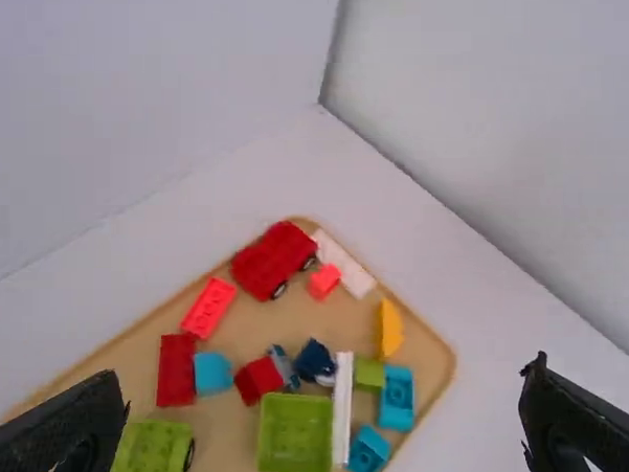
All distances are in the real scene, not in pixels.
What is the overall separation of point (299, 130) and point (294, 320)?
303 millimetres

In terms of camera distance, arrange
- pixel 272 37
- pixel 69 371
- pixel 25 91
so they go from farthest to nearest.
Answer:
pixel 272 37
pixel 69 371
pixel 25 91

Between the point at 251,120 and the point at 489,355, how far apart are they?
42.1 centimetres

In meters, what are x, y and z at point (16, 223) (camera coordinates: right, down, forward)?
(-0.284, -0.012, 0.389)

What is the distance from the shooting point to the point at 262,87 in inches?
20.60

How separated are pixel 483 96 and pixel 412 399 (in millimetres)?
357

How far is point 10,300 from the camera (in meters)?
0.41

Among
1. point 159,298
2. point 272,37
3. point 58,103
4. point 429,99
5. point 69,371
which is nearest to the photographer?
point 58,103

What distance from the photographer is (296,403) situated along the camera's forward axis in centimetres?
36.3

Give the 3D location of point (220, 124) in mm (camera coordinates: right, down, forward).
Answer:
(-117, -139, 512)

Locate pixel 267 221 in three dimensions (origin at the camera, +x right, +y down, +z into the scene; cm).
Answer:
(-5.9, -1.8, 51.6)

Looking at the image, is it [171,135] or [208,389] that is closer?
[208,389]

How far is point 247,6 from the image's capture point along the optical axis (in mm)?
417

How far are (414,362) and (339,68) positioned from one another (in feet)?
1.43

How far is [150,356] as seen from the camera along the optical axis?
1.312 ft

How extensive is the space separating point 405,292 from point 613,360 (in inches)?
10.77

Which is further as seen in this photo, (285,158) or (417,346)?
(285,158)

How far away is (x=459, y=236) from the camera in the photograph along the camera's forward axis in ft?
1.83

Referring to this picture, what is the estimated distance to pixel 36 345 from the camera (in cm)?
39.1

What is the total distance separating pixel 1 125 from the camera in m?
0.32

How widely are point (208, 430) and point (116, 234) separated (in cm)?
24.3

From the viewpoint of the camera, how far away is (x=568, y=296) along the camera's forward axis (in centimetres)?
54.7

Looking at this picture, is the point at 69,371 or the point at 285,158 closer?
the point at 69,371
